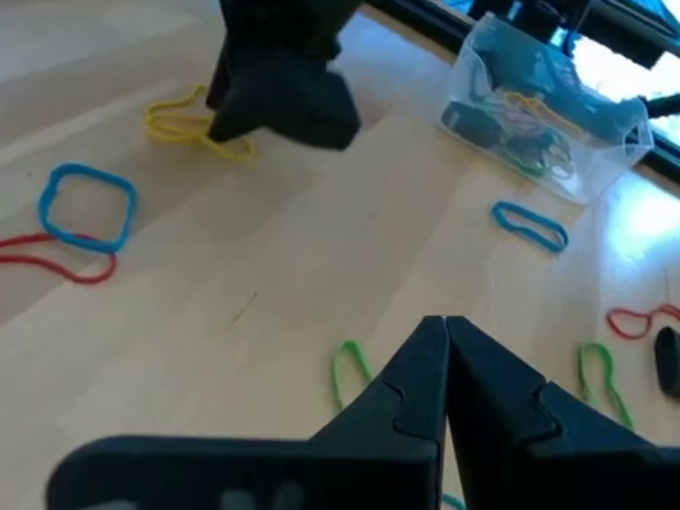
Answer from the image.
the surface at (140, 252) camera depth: 273 mm
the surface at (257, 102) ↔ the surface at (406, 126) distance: 242 mm
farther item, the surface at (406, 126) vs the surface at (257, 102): the surface at (406, 126)
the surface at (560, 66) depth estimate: 569 mm
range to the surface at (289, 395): 243 mm
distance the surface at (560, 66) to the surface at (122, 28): 472 mm
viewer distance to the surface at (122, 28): 414 mm
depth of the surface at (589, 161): 434 mm
